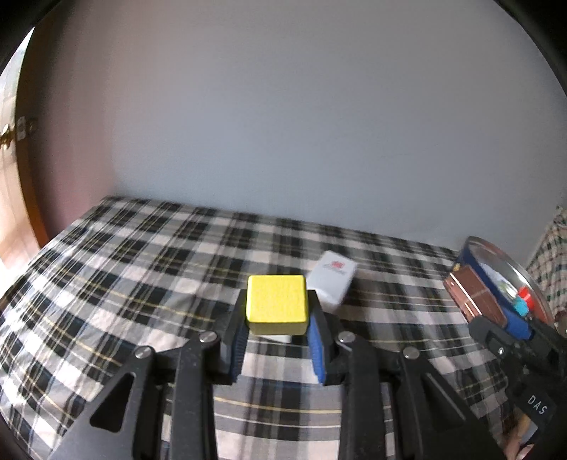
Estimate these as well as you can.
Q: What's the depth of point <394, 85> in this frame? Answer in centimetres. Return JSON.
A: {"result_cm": 23.6}
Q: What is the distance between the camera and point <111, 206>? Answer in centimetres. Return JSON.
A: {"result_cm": 31.1}
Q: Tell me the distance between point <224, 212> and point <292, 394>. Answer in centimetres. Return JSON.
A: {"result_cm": 29.0}
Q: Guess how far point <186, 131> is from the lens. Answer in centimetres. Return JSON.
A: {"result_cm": 29.9}
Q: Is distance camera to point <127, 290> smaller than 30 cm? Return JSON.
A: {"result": true}
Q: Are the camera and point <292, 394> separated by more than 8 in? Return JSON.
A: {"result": false}
